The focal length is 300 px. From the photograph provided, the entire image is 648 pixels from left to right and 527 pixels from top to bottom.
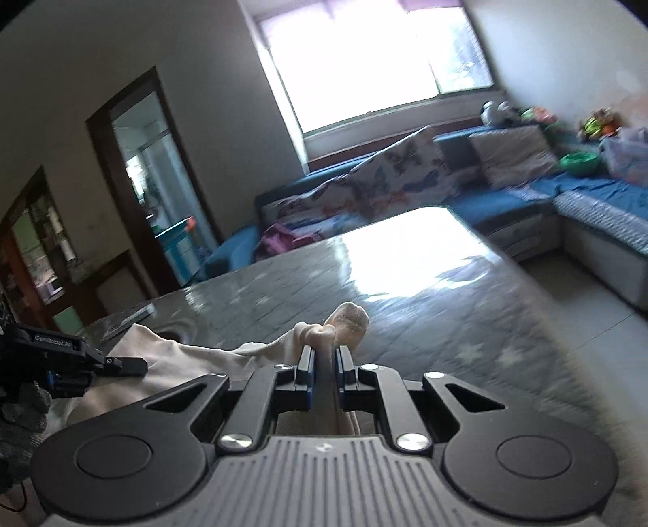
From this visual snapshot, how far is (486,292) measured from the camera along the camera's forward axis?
11.93 inches

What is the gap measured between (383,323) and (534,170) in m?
1.873

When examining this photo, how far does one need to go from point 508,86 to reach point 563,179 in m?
1.485

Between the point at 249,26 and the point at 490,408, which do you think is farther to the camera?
the point at 249,26

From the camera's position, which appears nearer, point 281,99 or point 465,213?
point 465,213

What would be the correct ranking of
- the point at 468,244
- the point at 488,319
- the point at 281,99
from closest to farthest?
1. the point at 488,319
2. the point at 468,244
3. the point at 281,99

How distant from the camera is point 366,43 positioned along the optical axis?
2.135m

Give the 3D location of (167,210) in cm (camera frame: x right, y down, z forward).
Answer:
(-217.0, -95.8, 373.5)

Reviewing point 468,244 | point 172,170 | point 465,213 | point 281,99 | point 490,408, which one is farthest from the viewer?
point 172,170

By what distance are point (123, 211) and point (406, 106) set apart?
2632 mm

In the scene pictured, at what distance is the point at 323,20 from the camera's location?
79.86 inches

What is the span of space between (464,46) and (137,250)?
3.614 metres

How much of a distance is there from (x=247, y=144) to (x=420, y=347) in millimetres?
2042

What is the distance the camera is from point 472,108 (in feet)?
7.329

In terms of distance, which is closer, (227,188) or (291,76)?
(227,188)

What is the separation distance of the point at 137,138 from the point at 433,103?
3.708 meters

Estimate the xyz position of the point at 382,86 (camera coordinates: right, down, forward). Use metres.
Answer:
(0.542, -1.766, 2.333)

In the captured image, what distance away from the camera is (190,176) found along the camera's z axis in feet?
6.632

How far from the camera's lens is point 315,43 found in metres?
2.153

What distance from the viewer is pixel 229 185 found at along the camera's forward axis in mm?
2048

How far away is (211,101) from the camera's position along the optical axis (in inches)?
70.14

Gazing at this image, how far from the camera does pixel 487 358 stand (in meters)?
0.225

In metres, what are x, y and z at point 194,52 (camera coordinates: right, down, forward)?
(-0.955, -1.664, 1.605)
